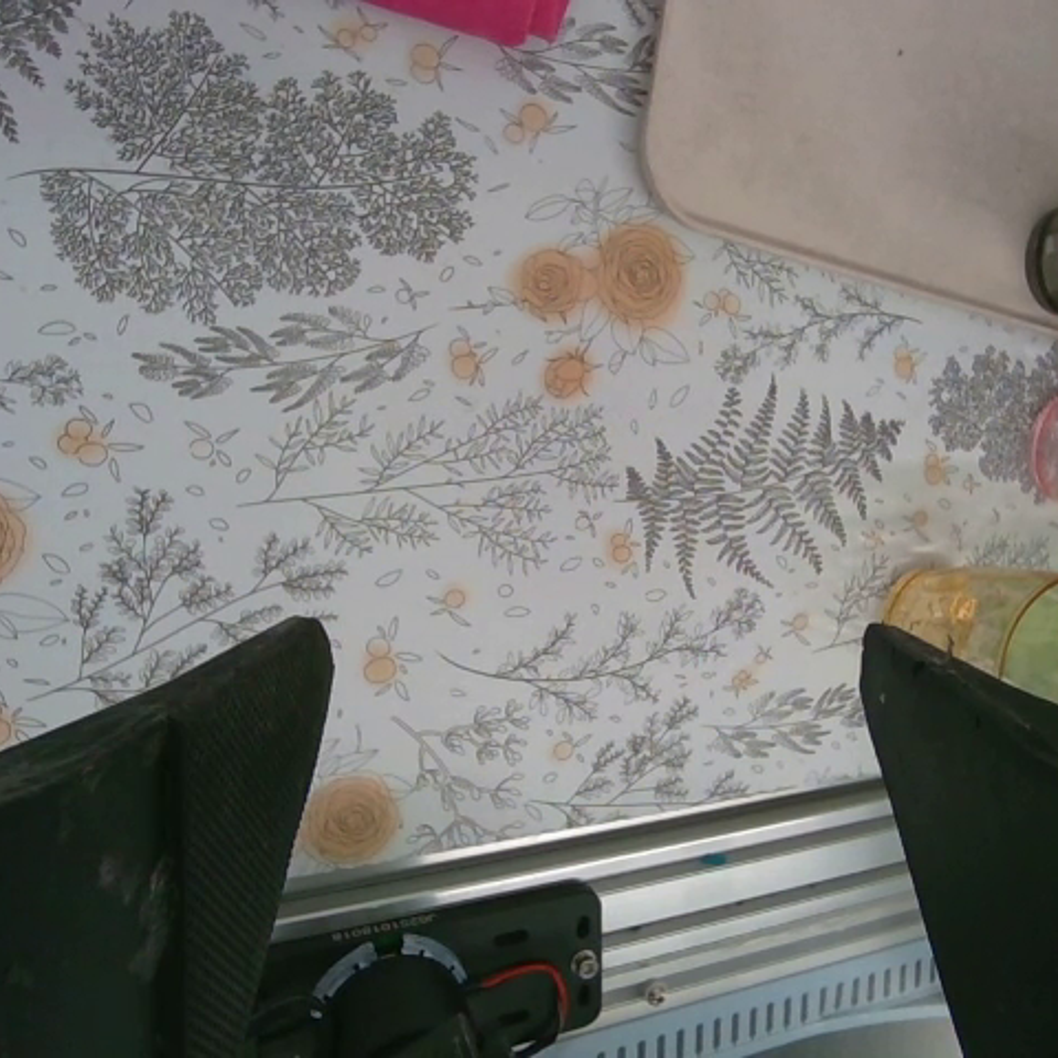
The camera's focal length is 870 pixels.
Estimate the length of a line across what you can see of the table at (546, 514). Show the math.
Physical span ≈ 34.4 cm
Edge pixels: (546, 45), (546, 834)
Apparent span = 834 - 45 = 789 px
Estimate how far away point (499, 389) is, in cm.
36.6
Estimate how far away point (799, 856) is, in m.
0.454
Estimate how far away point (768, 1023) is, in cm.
46.0
